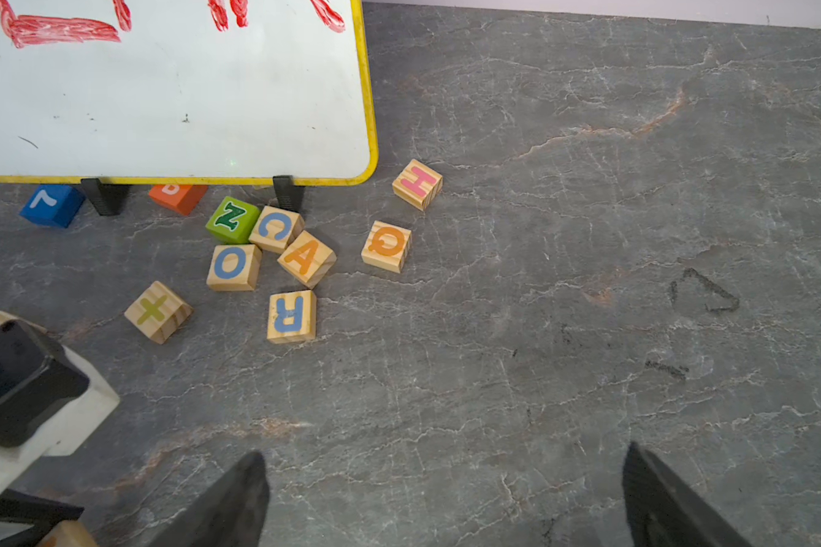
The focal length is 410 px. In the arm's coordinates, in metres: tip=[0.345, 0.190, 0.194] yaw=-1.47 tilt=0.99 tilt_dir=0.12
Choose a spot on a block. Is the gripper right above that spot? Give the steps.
Block: at (306, 258)
Where the gripper would land: (453, 491)
Error right in the image ≈ -0.109 m
Error up in the image ≈ 0.142 m
Image right, in the arm's axes = (cos(yaw), sin(yaw)) = (cos(-1.47), sin(-1.47)) = (0.101, -0.995)
Image up, in the arm's axes = (-sin(yaw), cos(yaw)) = (0.995, 0.101)
Move = error right * image right + error up * image up = -0.109 * (0.101, -0.995) + 0.142 * (0.995, 0.101) = (0.130, 0.123) m
Goal = tip + move = (0.345, 0.190) + (0.130, 0.123) = (0.475, 0.313) m
Length of the move = sqrt(0.130^2 + 0.123^2) = 0.179 m
Lined up (within 0.02 m)? 0.179 >= 0.02, so no
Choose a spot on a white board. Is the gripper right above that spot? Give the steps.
White board: at (138, 95)
Where the gripper would land: (453, 491)
Error right in the image ≈ -0.222 m
Error up in the image ≈ 0.227 m
Image right, in the arm's axes = (cos(yaw), sin(yaw)) = (cos(-1.47), sin(-1.47)) = (0.101, -0.995)
Image up, in the arm's axes = (-sin(yaw), cos(yaw)) = (0.995, 0.101)
Move = error right * image right + error up * image up = -0.222 * (0.101, -0.995) + 0.227 * (0.995, 0.101) = (0.203, 0.244) m
Goal = tip + move = (0.345, 0.190) + (0.203, 0.244) = (0.548, 0.434) m
Length of the move = sqrt(0.203^2 + 0.244^2) = 0.317 m
Lined up (within 0.02 m)? 0.317 >= 0.02, so no
